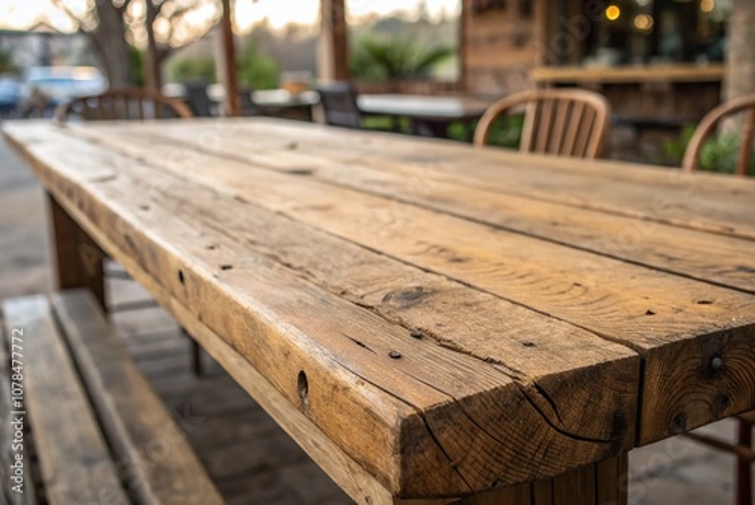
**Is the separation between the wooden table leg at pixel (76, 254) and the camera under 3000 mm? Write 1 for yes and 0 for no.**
0

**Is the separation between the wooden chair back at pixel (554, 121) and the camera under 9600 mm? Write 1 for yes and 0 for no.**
1

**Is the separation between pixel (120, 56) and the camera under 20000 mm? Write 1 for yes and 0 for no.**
1

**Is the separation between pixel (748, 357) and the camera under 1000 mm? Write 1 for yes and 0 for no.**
0

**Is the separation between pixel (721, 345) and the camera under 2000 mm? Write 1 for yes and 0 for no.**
0

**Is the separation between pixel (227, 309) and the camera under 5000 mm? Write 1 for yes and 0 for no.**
1

